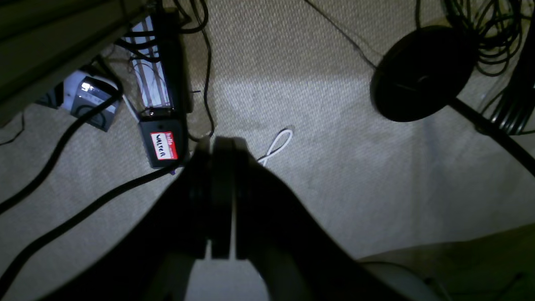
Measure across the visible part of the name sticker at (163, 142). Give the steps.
Physical size ≈ 7.1 cm
Opposite edges: (161, 132), (167, 159)
Size in pixels = √((167 − 161)² + (159 − 132)²) = 28 px
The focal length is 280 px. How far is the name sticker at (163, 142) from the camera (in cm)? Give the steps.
Depth = focal length × physical size ÷ size in pixels = 280 × 7.1 ÷ 28 = 71.0 cm
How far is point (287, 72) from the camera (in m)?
0.658
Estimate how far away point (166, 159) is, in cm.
70.0
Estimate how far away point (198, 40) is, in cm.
60.8
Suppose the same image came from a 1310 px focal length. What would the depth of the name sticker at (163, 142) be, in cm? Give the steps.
Depth = focal length × physical size ÷ size in pixels = 1310 × 7.1 ÷ 28 = 332.2 cm
